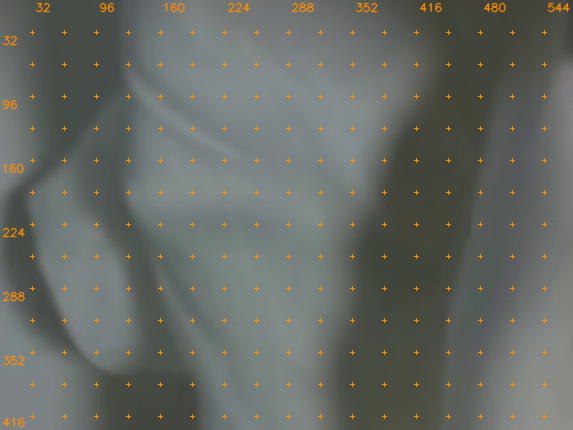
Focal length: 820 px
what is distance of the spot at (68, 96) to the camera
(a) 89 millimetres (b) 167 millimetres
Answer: b
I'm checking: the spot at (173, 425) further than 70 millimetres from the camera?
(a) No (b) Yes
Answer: b
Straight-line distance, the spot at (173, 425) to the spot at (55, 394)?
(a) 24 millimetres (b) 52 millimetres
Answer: a
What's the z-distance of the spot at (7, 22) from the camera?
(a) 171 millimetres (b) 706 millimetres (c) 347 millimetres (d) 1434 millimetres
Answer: a
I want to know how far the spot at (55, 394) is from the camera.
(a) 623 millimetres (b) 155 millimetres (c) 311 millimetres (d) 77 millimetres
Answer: b
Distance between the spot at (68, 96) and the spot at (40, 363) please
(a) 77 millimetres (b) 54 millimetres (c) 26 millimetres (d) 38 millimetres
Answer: b
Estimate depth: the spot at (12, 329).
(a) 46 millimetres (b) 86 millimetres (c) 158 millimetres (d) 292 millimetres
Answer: c
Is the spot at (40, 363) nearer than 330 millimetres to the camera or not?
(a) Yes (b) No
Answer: a
